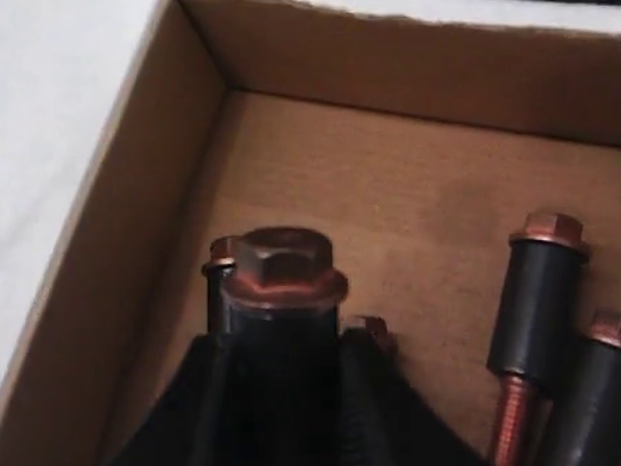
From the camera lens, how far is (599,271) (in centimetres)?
20.6

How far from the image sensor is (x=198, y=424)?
9.3cm

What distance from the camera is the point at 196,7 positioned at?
7.98 inches

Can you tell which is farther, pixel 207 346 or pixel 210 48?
pixel 210 48

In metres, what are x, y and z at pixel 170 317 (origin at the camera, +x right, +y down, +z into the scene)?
(-0.044, 0.027, 0.215)

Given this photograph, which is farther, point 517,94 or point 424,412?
point 517,94

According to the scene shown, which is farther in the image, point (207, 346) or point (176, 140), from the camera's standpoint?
point (176, 140)

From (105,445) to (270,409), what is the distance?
118 millimetres

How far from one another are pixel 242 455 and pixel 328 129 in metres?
0.143

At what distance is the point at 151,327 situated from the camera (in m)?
0.215

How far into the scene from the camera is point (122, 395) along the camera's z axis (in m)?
0.209

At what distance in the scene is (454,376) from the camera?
0.653 feet

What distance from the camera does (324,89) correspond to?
229 mm

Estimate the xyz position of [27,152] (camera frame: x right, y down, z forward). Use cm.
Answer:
(-10.0, -2.8, 23.8)

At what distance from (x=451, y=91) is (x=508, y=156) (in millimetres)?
29

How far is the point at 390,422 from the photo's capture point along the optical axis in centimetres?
9.2

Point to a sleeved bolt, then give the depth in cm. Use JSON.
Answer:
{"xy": [281, 293], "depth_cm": 10.2}

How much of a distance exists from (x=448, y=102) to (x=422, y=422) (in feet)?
0.477
